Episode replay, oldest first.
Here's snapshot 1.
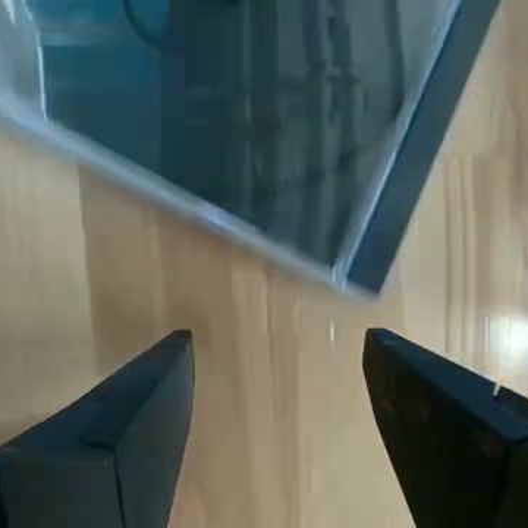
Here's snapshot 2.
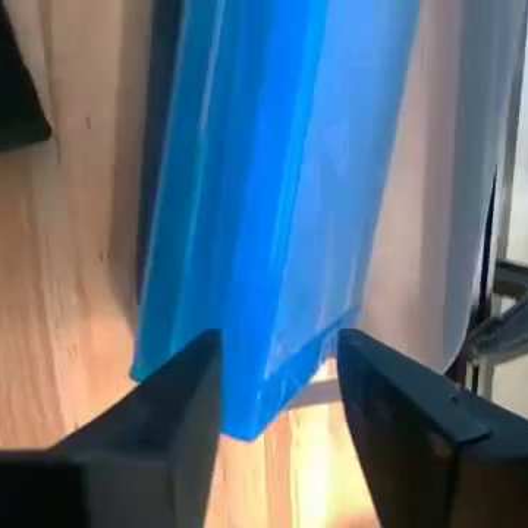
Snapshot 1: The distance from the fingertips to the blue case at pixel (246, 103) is 6.1 centimeters.
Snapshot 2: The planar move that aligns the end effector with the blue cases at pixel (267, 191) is 0.4 centimeters left and 3.4 centimeters up.
